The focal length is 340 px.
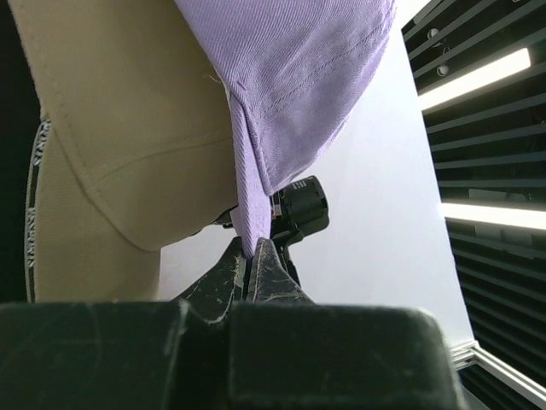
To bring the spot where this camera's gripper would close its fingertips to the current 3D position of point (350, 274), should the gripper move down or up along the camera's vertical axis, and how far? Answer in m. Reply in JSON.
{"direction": "down", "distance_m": 0.157}

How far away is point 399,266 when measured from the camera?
896 mm

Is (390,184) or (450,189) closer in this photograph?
(390,184)

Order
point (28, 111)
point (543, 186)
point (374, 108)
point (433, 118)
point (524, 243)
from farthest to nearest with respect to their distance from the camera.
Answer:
point (433, 118) > point (524, 243) > point (543, 186) > point (374, 108) > point (28, 111)

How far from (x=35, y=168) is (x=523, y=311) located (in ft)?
9.67

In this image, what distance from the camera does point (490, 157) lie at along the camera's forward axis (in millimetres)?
2199

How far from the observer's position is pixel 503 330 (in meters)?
2.58

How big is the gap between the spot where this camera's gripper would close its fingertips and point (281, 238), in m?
0.31

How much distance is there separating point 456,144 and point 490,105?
0.42m

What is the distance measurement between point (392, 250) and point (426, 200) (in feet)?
0.54

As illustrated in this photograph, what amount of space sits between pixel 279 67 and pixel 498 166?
2582mm

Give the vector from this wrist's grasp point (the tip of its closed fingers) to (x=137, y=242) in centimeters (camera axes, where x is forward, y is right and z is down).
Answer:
(0.2, -5.3, -0.1)

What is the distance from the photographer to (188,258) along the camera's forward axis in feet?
2.76

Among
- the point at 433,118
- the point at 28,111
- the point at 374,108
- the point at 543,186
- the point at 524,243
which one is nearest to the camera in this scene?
the point at 28,111

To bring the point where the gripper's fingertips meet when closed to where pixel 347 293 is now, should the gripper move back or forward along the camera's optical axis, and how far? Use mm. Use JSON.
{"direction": "forward", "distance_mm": 733}

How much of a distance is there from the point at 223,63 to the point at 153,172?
0.05 meters

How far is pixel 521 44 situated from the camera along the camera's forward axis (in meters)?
1.75

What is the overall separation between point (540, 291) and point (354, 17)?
2.74 m

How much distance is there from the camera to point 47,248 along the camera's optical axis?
0.415ft

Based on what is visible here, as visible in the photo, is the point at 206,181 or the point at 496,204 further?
the point at 496,204

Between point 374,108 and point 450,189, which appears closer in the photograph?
point 374,108

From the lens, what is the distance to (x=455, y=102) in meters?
2.34

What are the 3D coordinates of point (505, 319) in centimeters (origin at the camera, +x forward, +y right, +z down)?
(248.6, 179.3, 83.0)

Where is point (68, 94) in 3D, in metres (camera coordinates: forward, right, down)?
(0.119, -0.071, -0.041)

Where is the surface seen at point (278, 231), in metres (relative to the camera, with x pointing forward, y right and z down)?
(0.452, 0.016, 0.031)

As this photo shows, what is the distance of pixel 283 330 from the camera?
1.27 inches

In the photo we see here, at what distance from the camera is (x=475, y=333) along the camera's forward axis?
291.3 cm
